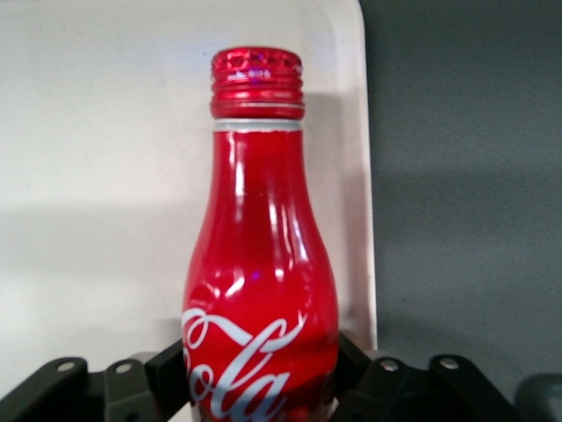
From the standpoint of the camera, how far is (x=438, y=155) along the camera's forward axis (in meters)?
0.151

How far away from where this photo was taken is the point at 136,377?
0.095 m

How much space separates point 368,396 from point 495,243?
0.353 ft

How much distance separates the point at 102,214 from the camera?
0.151 metres

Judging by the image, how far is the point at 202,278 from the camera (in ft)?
0.317

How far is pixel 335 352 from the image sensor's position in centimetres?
11.1

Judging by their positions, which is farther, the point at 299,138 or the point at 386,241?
the point at 386,241

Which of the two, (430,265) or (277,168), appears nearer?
(277,168)

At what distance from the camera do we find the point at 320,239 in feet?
0.347

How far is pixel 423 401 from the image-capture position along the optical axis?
0.087 metres

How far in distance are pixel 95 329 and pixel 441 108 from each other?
18.7 cm

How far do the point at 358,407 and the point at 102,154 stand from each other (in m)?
0.139

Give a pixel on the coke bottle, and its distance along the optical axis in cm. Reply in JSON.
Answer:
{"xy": [262, 291], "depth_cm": 9.2}

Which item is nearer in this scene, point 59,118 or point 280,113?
point 280,113

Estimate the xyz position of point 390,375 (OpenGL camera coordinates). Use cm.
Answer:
(3.0, -4.7, -9.7)

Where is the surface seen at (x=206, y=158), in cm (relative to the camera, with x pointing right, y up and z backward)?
(-3.4, 2.3, -14.9)

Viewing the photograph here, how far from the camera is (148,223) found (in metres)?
0.151

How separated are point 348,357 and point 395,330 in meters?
0.059
